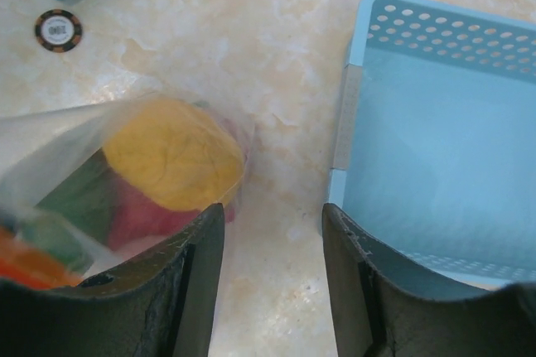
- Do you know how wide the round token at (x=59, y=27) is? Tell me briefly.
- In reality, the round token at (x=59, y=27) is 41 mm wide.
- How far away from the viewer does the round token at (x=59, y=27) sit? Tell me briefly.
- The round token at (x=59, y=27) lies at roughly 320 mm from the camera.
